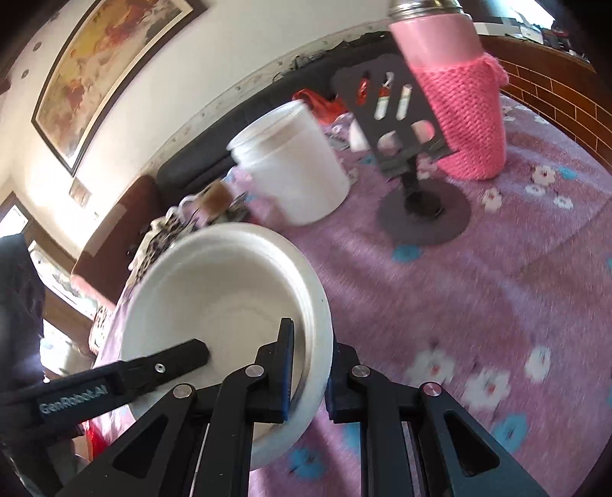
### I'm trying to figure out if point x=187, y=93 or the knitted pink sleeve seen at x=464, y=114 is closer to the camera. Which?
knitted pink sleeve seen at x=464, y=114

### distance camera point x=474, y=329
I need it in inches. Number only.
4.1

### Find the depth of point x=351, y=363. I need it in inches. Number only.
3.3

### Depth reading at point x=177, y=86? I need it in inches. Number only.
40.6

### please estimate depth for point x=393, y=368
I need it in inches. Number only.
4.6

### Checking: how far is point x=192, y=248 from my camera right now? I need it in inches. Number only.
5.4

